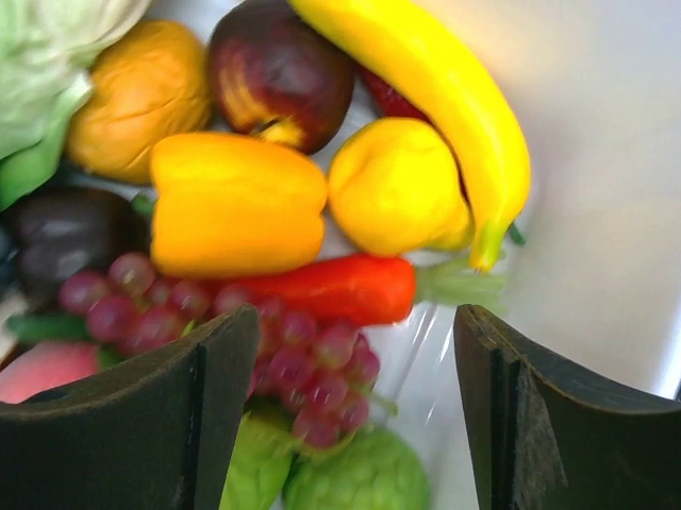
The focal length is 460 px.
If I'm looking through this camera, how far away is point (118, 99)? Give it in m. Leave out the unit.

0.219

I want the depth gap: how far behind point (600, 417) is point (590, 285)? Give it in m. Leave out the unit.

0.135

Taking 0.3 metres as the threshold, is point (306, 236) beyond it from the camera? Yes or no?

no

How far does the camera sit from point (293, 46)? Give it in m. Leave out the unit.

0.212

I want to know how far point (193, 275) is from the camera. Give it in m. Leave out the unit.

0.215

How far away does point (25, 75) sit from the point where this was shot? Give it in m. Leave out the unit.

0.197

